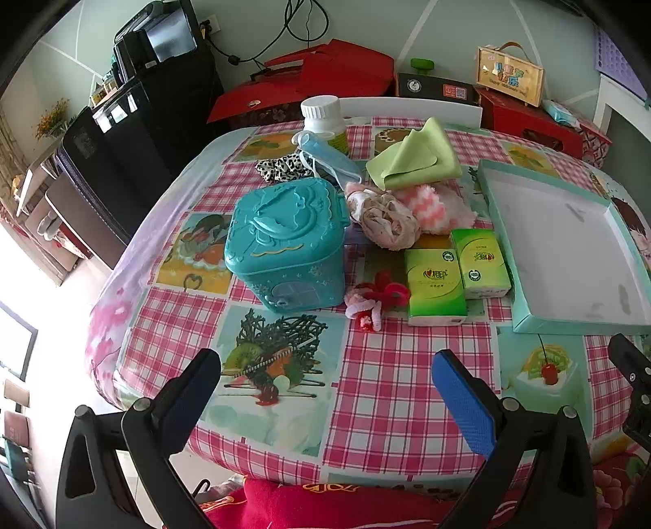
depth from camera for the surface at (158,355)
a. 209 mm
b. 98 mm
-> a. 209 mm
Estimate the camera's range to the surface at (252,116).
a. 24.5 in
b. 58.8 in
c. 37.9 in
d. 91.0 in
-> a. 24.5 in
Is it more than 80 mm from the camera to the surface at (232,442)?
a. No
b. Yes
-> b. Yes
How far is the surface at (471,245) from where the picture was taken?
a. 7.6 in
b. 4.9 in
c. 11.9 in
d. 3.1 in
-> a. 7.6 in
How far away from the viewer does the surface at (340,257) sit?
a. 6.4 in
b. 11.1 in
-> a. 6.4 in
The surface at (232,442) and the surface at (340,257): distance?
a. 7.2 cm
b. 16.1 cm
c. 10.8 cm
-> b. 16.1 cm
